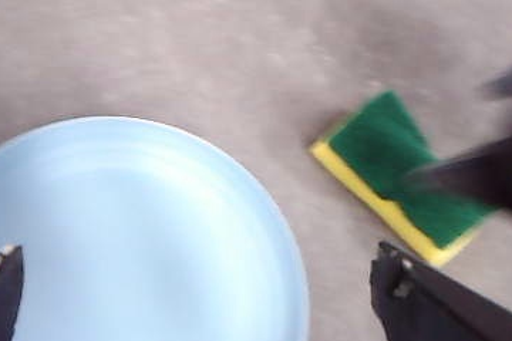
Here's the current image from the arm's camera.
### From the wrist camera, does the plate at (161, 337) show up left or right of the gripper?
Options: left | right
left

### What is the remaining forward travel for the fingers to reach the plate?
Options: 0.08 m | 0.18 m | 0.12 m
0.18 m

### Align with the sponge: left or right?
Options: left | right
right

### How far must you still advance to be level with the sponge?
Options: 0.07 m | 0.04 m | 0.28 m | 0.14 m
0.28 m

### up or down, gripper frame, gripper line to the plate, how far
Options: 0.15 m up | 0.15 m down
0.15 m down

